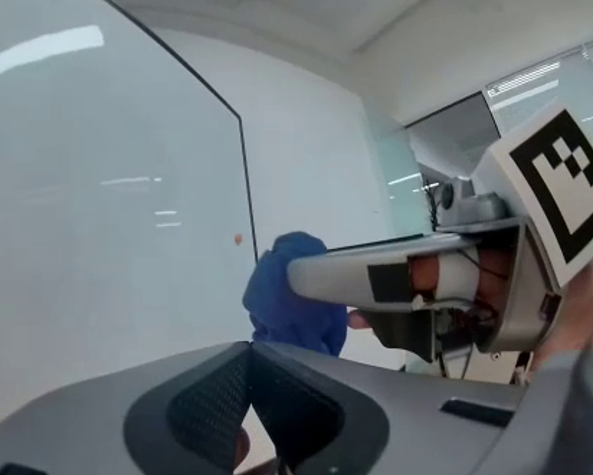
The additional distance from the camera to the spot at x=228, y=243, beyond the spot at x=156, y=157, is 22.0 cm.
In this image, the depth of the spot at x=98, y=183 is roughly 21.7 cm.
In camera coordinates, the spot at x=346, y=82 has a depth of 197.3 cm.
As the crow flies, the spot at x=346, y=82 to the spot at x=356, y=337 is 230.7 cm.
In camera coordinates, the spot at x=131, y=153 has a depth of 27.5 cm.
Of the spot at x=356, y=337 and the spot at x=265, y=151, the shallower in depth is the spot at x=265, y=151.
